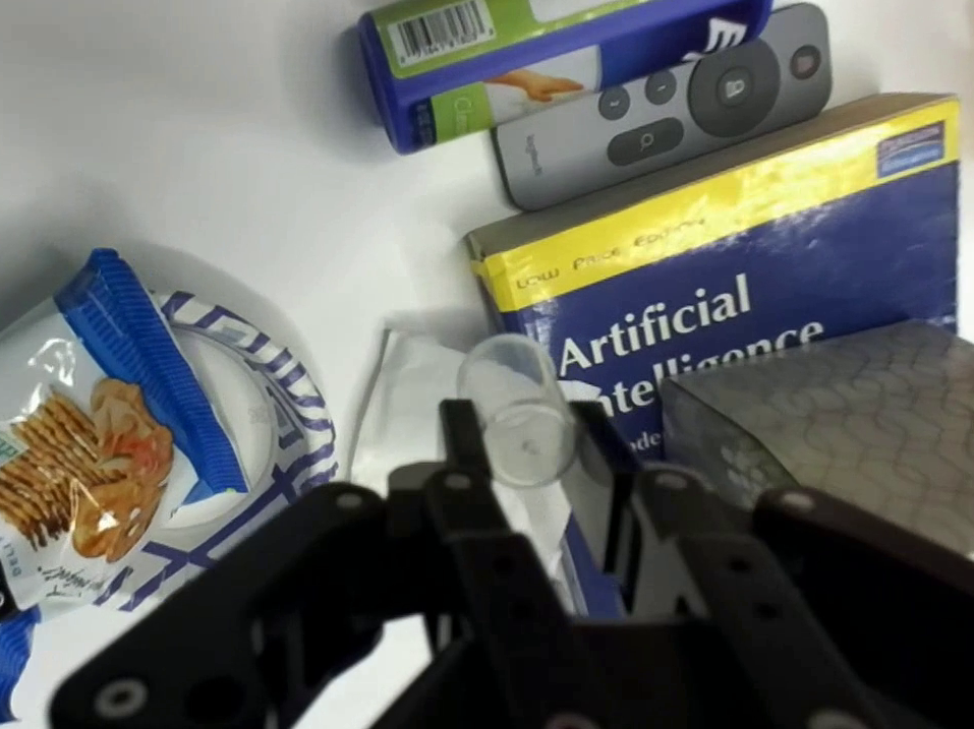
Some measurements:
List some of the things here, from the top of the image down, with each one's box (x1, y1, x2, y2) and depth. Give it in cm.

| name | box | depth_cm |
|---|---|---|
| purple plastic container | [358, 0, 771, 154] | 24.0 |
| gray remote control | [494, 3, 832, 210] | 29.9 |
| blue book | [466, 94, 959, 615] | 28.6 |
| paper plate | [96, 292, 339, 610] | 33.7 |
| white napkin | [351, 330, 571, 578] | 34.0 |

